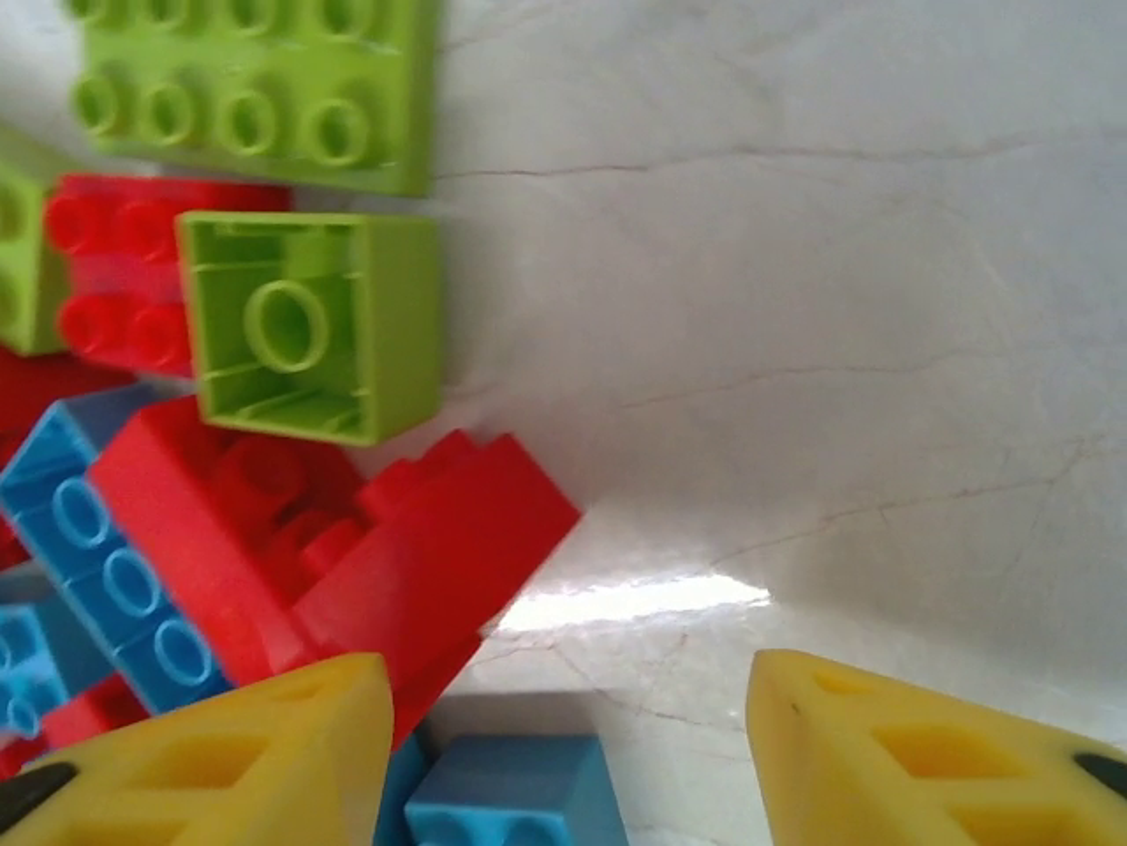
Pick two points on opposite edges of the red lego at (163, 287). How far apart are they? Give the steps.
Real span ≈ 3.0 cm
Edges: (159, 372), (170, 180)
Span in the image = √((170 − 159)² + (372 − 180)²) = 192 px
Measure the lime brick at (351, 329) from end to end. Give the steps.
Real span ≈ 3.7 cm
Edges: (192, 327), (441, 331)
Span in the image = √((441 − 192)² + (331 − 327)²) = 249 px
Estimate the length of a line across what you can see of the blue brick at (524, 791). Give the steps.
Real span ≈ 3.5 cm
Edges: (418, 791), (611, 791)
Span in the image = 611 − 418 = 193 px
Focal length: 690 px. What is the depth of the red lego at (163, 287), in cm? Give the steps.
Distance = focal length × real span / span in the image = 690 × 3.0 / 192 = 10.8 cm
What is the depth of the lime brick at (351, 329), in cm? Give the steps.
Distance = focal length × real span / span in the image = 690 × 3.7 / 249 = 10.3 cm
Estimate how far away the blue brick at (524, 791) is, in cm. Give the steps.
Distance = focal length × real span / span in the image = 690 × 3.5 / 193 = 12.5 cm
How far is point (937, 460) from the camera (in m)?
0.094
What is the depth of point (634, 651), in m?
0.118
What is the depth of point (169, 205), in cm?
10.5
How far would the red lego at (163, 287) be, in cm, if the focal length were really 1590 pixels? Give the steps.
Distance = focal length × real span / span in the image = 1590 × 3.0 / 192 = 24.8 cm
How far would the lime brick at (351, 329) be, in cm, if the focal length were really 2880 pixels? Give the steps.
Distance = focal length × real span / span in the image = 2880 × 3.7 / 249 = 42.8 cm
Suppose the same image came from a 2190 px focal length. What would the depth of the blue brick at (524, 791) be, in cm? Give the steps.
Distance = focal length × real span / span in the image = 2190 × 3.5 / 193 = 39.7 cm
